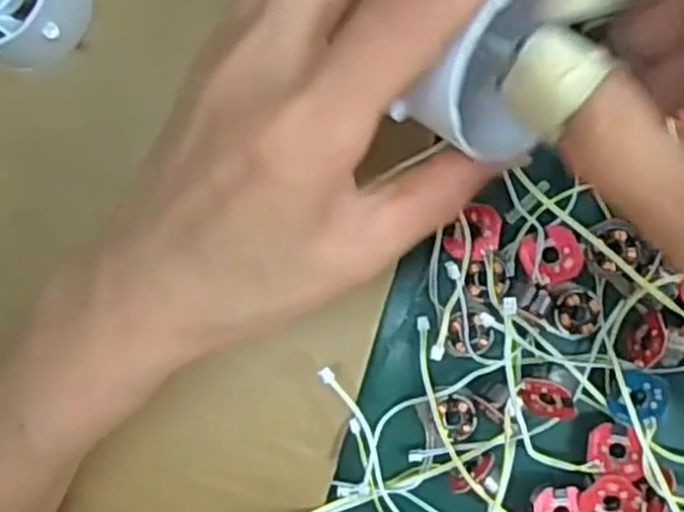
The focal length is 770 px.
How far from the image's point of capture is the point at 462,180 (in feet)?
0.661

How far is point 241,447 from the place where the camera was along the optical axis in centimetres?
27.7

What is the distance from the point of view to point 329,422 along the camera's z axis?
274 millimetres

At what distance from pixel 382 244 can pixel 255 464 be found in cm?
12.0

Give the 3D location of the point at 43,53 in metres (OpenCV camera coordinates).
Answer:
(-0.101, -0.068, 0.254)

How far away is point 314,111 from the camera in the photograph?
0.536 ft

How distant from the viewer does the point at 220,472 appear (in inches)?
10.96

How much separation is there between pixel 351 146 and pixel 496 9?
0.141 ft

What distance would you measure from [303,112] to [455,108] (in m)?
0.037

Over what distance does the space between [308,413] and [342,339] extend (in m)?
0.029

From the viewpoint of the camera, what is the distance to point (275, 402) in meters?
0.273

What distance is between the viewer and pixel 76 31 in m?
0.266

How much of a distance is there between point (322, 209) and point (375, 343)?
10.9 cm

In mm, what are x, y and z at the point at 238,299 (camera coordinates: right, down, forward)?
(-26, 11, 189)

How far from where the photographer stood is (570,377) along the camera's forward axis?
27.4 centimetres

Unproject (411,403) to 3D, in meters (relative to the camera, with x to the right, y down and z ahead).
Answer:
(0.025, 0.055, 0.285)

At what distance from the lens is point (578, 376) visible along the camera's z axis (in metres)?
0.273
